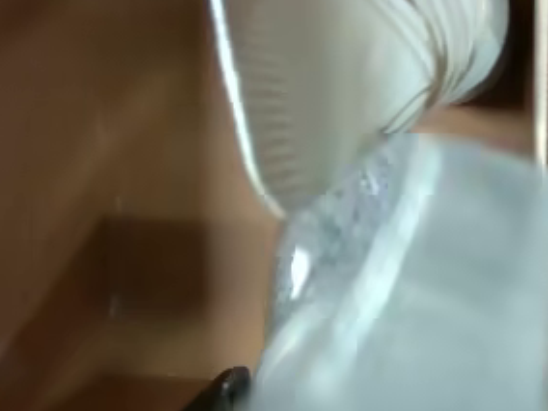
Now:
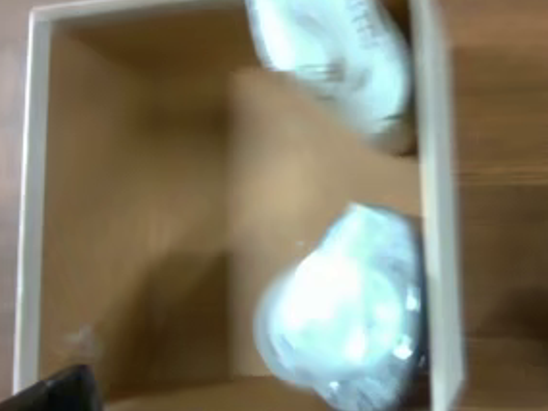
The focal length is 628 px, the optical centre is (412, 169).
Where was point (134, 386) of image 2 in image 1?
[81, 395]
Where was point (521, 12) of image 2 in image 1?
out of view
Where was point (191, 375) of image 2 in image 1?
[160, 374]
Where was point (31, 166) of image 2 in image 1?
out of view
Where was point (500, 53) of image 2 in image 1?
out of view
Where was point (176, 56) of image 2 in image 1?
out of view
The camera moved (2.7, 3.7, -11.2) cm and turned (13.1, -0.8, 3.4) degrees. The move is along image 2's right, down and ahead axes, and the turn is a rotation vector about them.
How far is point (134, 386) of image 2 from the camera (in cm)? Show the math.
Same point in image 1: (81, 395)
Lens distortion: small
Corrected for the turn = (81, 395) rotated by (-13.1, 0.8, -3.4) degrees = (72, 595)
Disparity in y = 595 - 386 = 209 px
Pixels from centre = 595 - 169 = 426 px
Depth = (focal length * move down - pixels from centre * move ahead) / disparity = (628 * 3.7 - 426 * (-11.2)) / 209 = (2323.6 - (-4771.2)) / 209 = 7094.8 / 209 = 33.9 cm
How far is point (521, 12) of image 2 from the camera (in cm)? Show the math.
Same point in image 1: out of view, so can't triangulate
Estimated depth ~ 35.8 cm
